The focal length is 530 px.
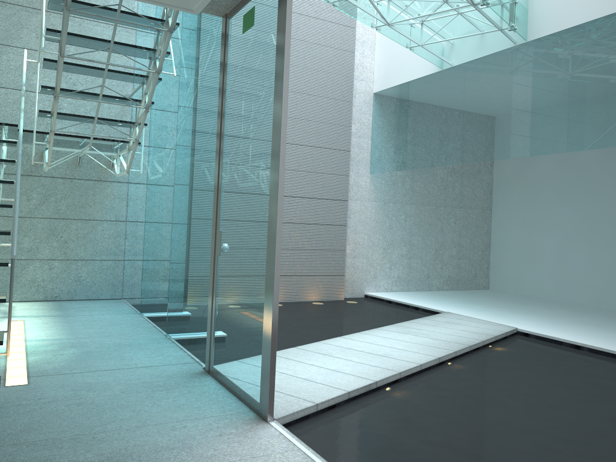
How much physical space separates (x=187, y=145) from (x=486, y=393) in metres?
2.45

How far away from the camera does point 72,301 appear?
207 inches

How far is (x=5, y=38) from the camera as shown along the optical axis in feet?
16.5

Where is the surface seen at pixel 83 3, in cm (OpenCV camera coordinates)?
(-146, -136, 347)

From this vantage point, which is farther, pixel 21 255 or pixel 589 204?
pixel 589 204

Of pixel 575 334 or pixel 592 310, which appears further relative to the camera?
pixel 592 310

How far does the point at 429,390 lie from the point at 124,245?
3.65m

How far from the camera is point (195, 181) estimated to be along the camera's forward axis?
3445 millimetres

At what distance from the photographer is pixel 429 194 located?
7.55 m

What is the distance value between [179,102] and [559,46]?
3285mm

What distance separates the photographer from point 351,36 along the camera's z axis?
21.9 feet

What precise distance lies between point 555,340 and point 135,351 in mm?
3406

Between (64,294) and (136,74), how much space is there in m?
2.47

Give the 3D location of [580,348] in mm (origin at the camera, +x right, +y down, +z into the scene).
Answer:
(2212, 1101, 4333)

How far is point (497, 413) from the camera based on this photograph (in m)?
2.71

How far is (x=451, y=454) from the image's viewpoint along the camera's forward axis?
86.3 inches

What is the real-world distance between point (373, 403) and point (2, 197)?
4078mm

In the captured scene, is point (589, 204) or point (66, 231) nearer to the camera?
point (66, 231)

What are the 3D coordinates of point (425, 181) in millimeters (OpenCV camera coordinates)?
(1649, -430, 7512)

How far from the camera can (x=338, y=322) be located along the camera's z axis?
511 centimetres

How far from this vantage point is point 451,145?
18.9 feet

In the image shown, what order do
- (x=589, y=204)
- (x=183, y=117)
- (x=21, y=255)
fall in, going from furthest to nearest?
(x=589, y=204) → (x=21, y=255) → (x=183, y=117)

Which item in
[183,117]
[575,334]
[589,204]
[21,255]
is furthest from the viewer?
[589,204]
